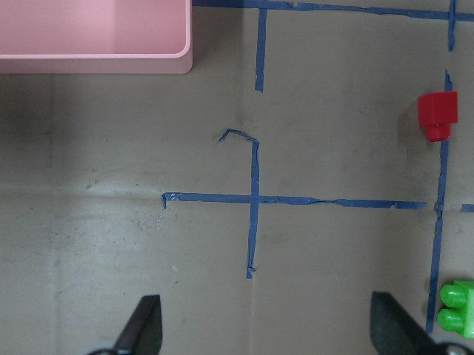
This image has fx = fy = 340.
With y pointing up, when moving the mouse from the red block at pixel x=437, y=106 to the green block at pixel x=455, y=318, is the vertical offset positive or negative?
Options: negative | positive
negative

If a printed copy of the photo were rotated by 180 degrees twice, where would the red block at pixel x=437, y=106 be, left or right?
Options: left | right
right

